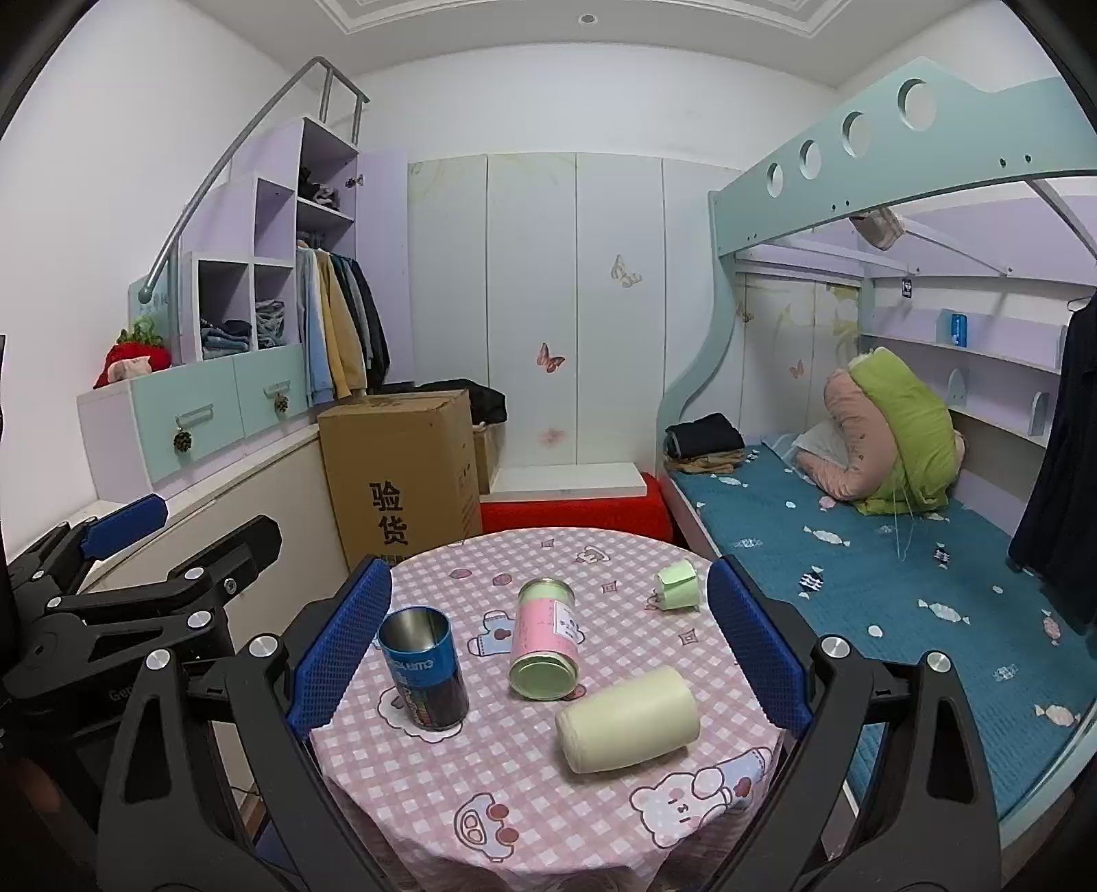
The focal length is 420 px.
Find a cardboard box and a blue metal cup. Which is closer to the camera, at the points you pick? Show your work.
Cardboard box: at (485, 435), depth ≈ 167.1 cm
Blue metal cup: at (409, 636), depth ≈ 33.6 cm
Comparison: 33.6 < 167.1
Answer: blue metal cup
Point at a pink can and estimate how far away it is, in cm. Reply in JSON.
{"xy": [546, 630], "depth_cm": 38.6}
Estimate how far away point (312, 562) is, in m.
1.146
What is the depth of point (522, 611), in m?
0.427
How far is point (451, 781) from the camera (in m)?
0.268
